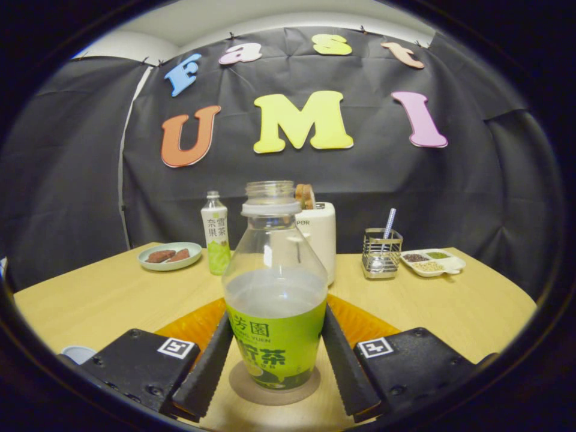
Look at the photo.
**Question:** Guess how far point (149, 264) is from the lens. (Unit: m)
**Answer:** 0.41m

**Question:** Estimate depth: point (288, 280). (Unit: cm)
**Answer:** 9cm

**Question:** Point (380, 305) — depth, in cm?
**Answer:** 28cm

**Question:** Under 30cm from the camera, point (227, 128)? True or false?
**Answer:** false

